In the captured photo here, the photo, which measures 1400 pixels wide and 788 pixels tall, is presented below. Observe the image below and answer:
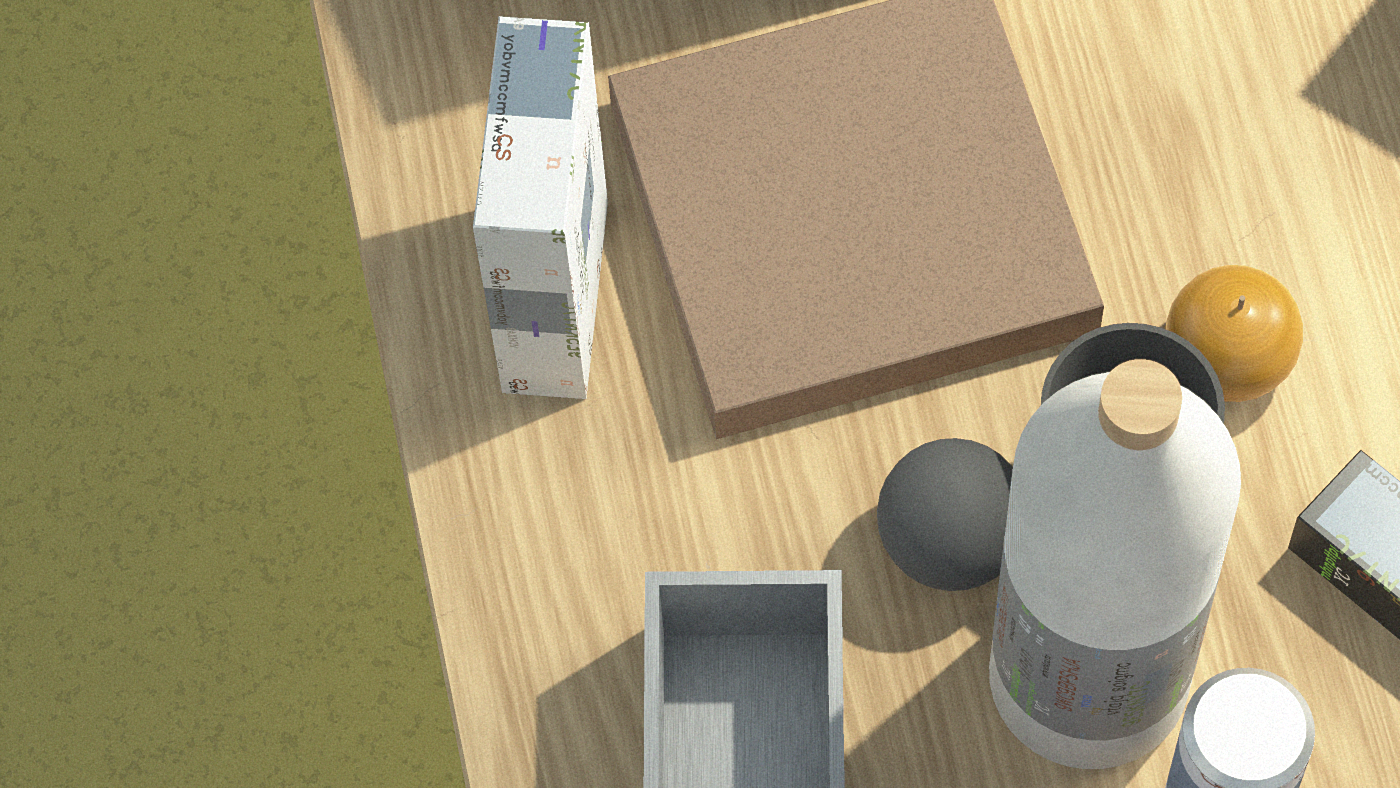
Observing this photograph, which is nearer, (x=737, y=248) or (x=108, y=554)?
(x=737, y=248)

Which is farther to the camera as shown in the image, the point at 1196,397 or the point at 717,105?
the point at 717,105

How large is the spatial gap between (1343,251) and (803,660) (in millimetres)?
317

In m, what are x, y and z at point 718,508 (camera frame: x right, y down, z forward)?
(0.008, 0.051, 1.841)

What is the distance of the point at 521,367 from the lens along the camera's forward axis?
1.836m

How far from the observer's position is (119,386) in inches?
109.92

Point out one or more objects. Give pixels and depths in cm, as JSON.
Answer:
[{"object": "bottle", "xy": [1110, 564], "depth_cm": 157.1}]

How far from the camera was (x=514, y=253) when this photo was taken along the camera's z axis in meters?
1.724

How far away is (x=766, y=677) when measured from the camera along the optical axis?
1.806 metres

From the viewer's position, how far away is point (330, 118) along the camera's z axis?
286.8cm

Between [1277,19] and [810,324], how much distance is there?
0.279 metres

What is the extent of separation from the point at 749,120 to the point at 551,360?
0.152 meters

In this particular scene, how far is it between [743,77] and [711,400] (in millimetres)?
161

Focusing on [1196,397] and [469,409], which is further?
[469,409]

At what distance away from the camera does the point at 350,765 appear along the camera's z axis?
268.2 cm

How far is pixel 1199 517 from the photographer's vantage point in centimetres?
156.7

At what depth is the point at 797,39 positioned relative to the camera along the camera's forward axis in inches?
74.68

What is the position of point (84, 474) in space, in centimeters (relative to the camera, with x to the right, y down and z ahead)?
(-41.3, 5.4, 276.7)
